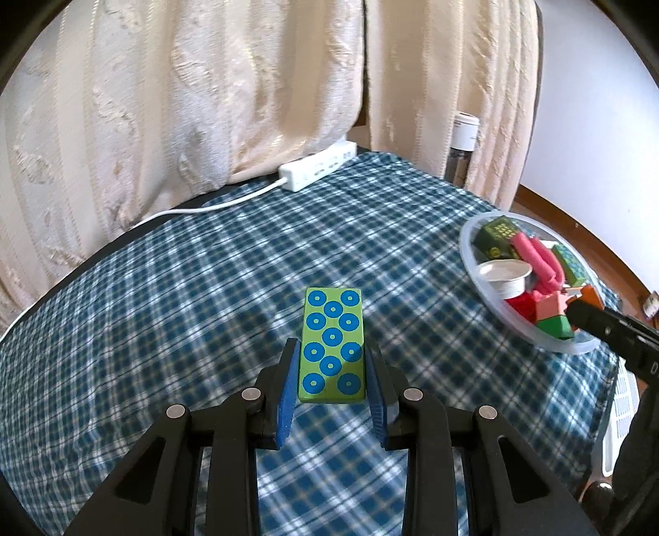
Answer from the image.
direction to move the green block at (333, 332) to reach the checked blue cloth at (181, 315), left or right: left
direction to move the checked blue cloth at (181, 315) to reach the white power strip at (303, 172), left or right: right
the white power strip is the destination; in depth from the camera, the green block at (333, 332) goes farther
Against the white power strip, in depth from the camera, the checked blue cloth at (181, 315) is closer.
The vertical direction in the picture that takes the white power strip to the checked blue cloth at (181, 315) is down.
